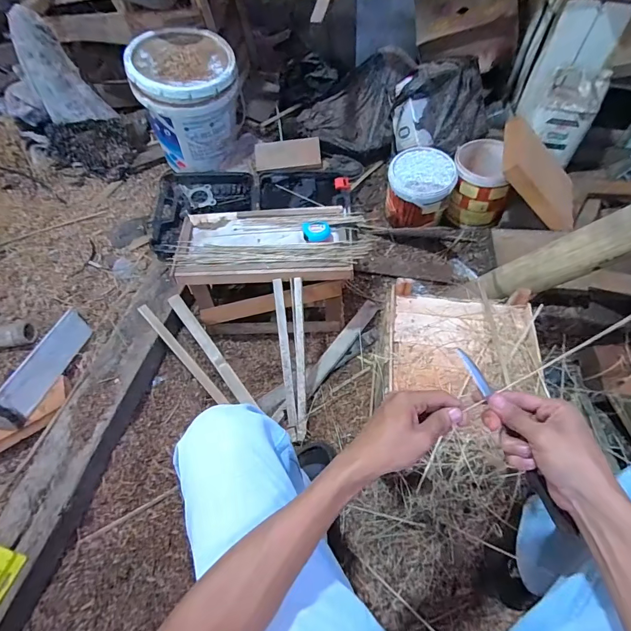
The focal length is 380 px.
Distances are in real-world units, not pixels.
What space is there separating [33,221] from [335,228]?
0.96m

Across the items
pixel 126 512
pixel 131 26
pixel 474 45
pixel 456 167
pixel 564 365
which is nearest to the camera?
pixel 126 512

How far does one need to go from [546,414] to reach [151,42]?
1.30m

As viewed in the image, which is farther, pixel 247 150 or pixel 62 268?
pixel 247 150

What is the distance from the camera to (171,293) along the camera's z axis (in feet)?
3.15

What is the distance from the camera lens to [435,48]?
1416 mm

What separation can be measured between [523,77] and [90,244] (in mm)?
1473

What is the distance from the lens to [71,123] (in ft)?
4.16

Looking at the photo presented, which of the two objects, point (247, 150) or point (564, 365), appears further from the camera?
point (247, 150)

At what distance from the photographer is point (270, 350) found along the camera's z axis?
96.7 centimetres

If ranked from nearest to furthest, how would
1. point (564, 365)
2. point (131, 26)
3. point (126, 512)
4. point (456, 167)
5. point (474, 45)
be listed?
1. point (126, 512)
2. point (564, 365)
3. point (456, 167)
4. point (131, 26)
5. point (474, 45)

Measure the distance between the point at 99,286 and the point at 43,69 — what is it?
67.3 centimetres

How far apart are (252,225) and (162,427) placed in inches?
20.22

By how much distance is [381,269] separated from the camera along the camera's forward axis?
1.05m

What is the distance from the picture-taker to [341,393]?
0.88 metres

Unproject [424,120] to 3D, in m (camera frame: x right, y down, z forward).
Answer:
(0.334, -0.599, 1.161)

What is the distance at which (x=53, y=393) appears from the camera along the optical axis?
847 millimetres

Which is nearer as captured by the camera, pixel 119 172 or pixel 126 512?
pixel 126 512

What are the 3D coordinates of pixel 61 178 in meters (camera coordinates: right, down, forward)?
(-0.828, -0.446, 1.231)

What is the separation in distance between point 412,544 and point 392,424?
484 millimetres

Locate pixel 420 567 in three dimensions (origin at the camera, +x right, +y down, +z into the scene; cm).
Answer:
(19.4, 46.7, 69.9)

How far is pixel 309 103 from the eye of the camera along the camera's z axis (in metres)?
1.41

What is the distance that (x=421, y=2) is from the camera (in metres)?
1.28
